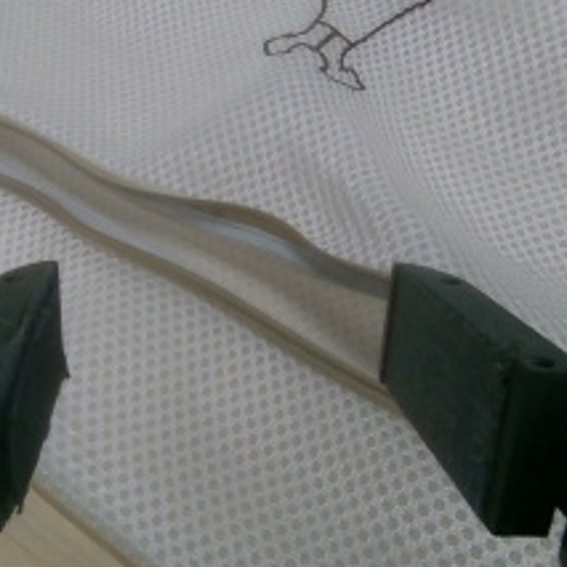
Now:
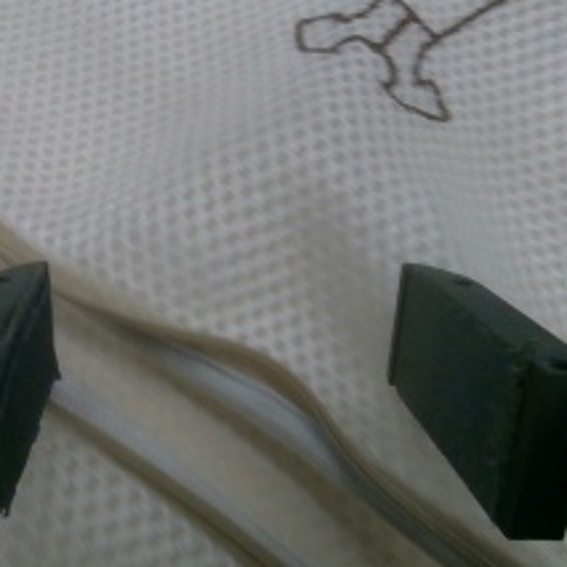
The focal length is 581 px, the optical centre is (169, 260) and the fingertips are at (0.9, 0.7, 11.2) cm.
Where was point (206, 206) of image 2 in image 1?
[220, 147]
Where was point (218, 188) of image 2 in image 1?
[226, 137]
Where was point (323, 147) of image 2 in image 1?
[287, 110]
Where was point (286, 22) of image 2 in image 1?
[256, 39]
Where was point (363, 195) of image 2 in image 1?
[313, 135]
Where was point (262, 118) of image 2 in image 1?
[248, 93]
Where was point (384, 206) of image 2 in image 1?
[326, 139]
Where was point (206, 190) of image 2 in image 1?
[219, 138]
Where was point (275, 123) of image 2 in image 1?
[257, 96]
